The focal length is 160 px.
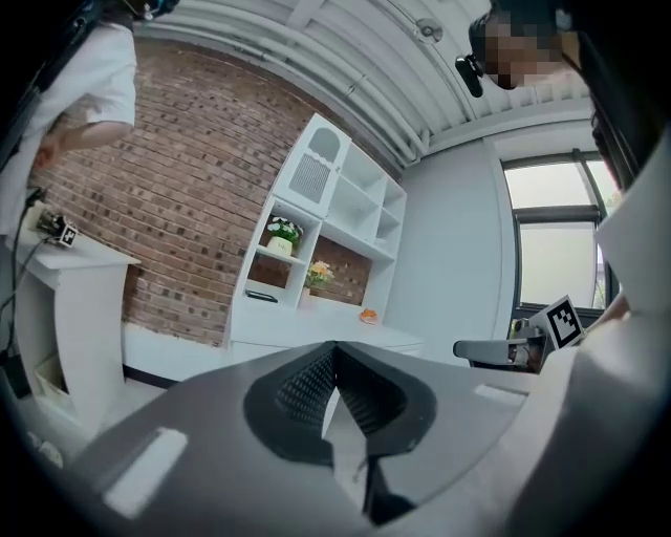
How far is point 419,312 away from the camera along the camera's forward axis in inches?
49.49

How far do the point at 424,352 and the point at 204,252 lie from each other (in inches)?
67.80

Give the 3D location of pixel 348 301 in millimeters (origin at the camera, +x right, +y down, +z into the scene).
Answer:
(117, 316, 1380)

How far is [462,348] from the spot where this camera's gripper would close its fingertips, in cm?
19.2

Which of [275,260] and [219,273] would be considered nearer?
[219,273]

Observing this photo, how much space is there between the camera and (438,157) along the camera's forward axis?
1.48 m

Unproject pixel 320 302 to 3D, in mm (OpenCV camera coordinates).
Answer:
(-108, 263, 1116)

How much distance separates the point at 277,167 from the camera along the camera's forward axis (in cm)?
97.3

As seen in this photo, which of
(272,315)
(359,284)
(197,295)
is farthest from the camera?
(359,284)

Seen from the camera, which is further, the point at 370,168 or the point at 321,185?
the point at 370,168

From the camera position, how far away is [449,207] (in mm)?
1284

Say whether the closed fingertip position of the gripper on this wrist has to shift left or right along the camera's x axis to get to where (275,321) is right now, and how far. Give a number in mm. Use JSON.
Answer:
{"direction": "left", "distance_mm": 210}

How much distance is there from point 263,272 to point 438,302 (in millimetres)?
1352

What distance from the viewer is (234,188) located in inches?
32.54

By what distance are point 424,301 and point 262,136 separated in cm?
182.2

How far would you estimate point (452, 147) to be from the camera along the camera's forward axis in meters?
1.35

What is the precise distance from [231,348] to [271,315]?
23.6 centimetres

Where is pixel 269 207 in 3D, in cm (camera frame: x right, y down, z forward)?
(-30.4, -27.4, 68.0)

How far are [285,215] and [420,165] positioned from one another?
187.5cm

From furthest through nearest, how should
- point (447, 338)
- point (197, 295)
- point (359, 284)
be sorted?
point (359, 284) > point (447, 338) > point (197, 295)

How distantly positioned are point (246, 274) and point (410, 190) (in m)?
1.92

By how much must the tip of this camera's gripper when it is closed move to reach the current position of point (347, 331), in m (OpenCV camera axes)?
(0.044, 0.231, 0.539)

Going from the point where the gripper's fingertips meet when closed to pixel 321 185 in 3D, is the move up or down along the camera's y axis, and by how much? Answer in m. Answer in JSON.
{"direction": "up", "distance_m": 0.501}

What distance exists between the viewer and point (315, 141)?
783 mm

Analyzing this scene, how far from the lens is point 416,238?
148.1 cm

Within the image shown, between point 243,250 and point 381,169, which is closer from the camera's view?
point 243,250

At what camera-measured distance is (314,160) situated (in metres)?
0.78
